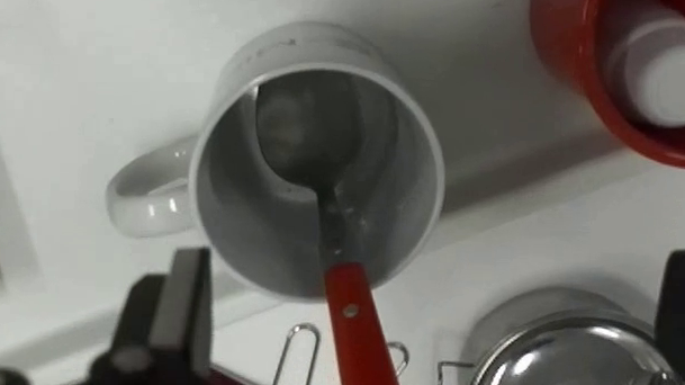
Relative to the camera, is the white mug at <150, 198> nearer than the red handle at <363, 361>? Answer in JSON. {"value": false}
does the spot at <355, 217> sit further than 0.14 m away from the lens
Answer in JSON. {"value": true}
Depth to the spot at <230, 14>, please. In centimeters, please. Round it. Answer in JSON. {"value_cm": 34}
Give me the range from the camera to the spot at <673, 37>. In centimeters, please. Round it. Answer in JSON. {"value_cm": 28}
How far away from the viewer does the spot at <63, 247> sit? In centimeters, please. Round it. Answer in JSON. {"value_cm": 36}
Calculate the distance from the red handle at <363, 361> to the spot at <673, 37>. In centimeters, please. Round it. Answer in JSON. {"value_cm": 15}
